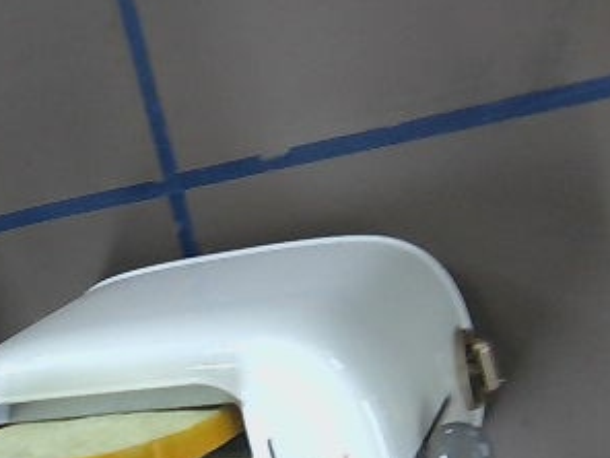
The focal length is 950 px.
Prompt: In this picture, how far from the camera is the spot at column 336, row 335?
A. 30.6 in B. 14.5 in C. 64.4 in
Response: B. 14.5 in

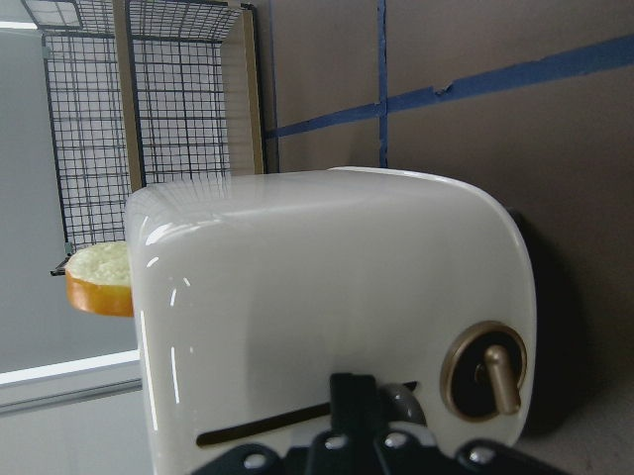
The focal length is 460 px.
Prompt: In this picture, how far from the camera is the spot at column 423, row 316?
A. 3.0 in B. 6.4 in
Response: B. 6.4 in

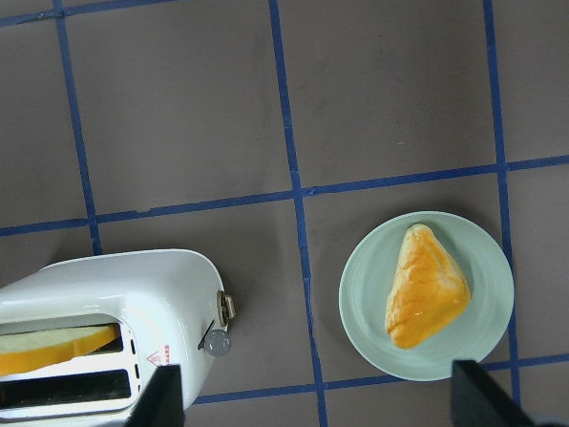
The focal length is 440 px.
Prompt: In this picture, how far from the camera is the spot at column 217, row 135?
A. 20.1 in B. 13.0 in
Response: A. 20.1 in

